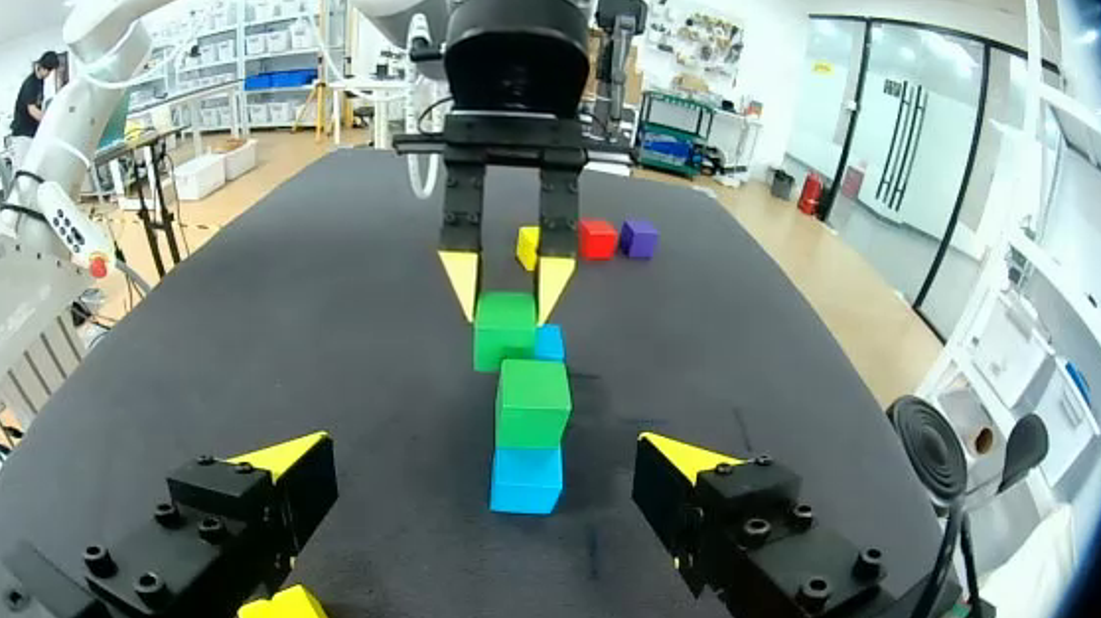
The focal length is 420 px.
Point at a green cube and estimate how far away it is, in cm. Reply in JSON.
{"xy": [533, 395], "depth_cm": 17.3}
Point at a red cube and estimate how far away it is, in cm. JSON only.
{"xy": [598, 239], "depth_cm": 40.1}
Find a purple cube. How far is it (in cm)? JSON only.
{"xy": [638, 237], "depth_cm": 41.4}
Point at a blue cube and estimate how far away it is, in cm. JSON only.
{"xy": [523, 474], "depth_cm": 17.3}
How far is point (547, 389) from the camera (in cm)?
17.7
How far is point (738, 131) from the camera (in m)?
3.86
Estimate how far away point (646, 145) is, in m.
3.80
